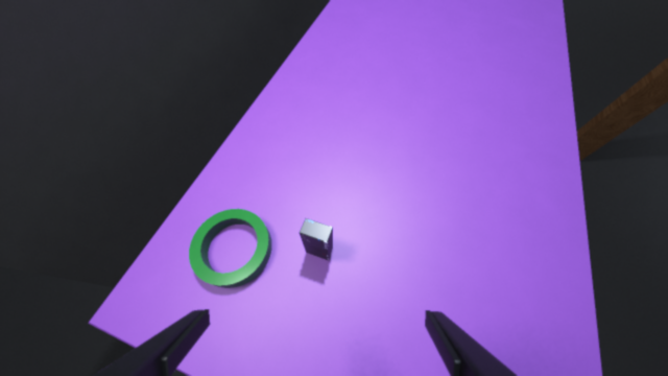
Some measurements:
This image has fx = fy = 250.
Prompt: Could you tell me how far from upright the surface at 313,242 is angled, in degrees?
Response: 1

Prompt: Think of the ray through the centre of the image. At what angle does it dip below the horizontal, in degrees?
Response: 61

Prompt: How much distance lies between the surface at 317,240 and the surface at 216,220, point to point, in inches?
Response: 6.6

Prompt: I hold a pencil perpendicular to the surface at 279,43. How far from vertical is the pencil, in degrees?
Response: 90

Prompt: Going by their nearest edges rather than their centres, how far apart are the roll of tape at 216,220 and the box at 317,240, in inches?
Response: 2.0

